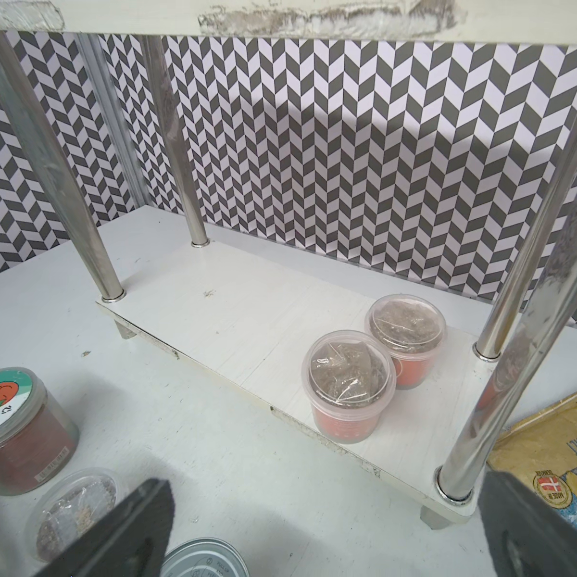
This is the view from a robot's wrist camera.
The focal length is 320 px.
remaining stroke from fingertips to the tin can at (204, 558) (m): 0.06
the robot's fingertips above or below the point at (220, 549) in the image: above
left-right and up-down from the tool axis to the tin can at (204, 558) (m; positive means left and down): [+0.07, +0.15]
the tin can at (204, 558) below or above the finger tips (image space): below
